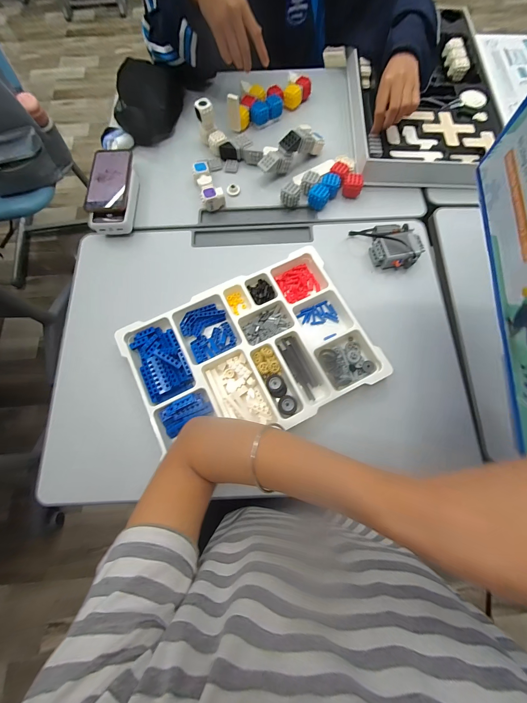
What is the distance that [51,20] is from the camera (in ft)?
5.30

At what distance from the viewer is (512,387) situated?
253 millimetres

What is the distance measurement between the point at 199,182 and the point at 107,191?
0.17m

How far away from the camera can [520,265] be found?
0.811 feet

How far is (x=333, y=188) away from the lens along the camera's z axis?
52.0 cm

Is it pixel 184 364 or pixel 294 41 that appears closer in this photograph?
pixel 184 364

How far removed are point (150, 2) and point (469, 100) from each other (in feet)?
2.42

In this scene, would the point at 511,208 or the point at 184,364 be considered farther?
the point at 184,364

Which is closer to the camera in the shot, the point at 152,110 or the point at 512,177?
the point at 512,177

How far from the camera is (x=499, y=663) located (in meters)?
0.18

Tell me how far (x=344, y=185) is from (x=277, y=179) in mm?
142

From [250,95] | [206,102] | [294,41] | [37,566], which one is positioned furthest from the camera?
[37,566]

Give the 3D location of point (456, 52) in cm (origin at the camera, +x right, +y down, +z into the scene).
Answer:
(44.9, -69.5, 61.7)

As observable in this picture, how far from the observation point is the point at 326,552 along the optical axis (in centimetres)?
26.8

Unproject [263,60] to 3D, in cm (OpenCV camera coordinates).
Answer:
(0.0, -56.7, 51.6)

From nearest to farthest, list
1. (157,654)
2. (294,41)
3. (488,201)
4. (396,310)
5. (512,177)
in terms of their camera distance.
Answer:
(157,654) → (512,177) → (488,201) → (396,310) → (294,41)

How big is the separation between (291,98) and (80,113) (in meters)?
1.51

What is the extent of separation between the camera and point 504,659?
0.618ft

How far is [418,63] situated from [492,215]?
1.410ft

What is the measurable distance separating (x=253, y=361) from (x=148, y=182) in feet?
1.50

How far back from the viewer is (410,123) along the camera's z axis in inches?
21.62

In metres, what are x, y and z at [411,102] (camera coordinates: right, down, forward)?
(0.264, -0.443, 0.471)

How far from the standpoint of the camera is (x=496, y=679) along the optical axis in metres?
0.17
